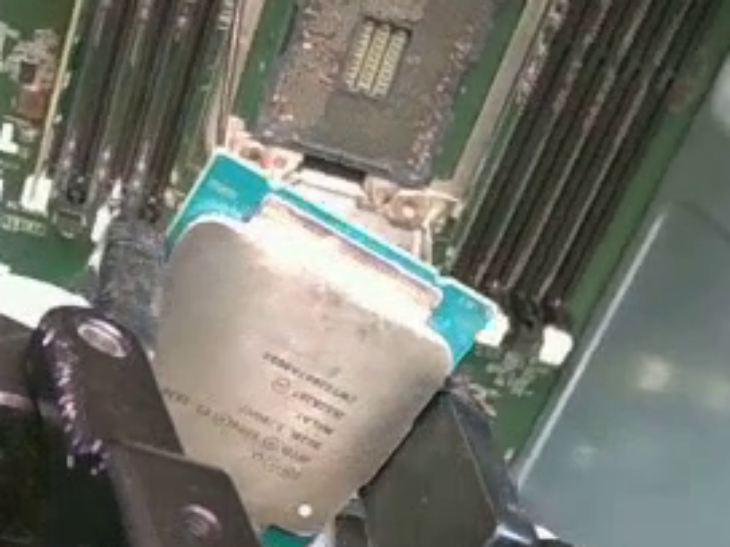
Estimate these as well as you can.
Of the spot at pixel column 720, row 296 and the spot at pixel column 309, row 304, the more remote from the camera is the spot at pixel column 720, row 296.
The distance from the camera to the spot at pixel column 712, row 186 is 30.3cm.
The photo places the spot at pixel column 712, row 323 at a depth of 28.3cm.
